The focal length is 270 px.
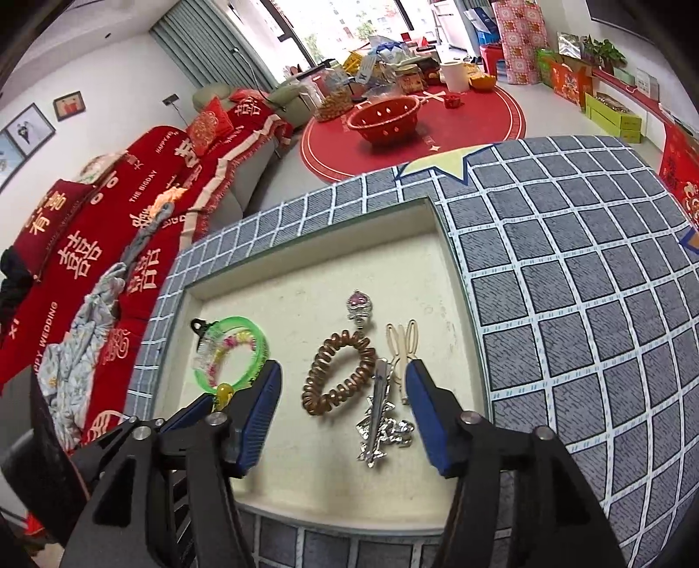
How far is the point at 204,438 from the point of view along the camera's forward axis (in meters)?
0.068

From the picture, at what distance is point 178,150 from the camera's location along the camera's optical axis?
152.5cm

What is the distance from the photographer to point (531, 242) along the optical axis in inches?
6.41

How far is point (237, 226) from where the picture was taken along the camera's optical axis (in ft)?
1.224

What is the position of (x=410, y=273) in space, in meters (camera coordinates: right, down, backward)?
(0.051, -0.019, -0.197)

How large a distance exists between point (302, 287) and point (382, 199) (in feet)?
0.397

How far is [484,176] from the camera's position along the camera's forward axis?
216mm

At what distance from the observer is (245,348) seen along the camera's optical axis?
0.230m

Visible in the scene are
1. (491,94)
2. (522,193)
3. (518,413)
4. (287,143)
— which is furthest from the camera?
(287,143)

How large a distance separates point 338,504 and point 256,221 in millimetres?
346

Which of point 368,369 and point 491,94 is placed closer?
point 368,369

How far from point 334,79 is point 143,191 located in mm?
1317

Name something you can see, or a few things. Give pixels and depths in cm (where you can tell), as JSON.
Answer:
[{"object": "purple pendant", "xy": [359, 303], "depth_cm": 19.0}, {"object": "brown spiral hair tie", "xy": [339, 376]}, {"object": "silver hair clip", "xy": [380, 420], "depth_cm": 14.1}]

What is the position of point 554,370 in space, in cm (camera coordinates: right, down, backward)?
(12.5, 4.2, -11.8)

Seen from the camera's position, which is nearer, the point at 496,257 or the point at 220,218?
the point at 496,257

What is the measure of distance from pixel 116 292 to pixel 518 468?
1.214m

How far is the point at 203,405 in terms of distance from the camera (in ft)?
0.527

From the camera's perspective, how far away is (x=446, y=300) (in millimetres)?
173
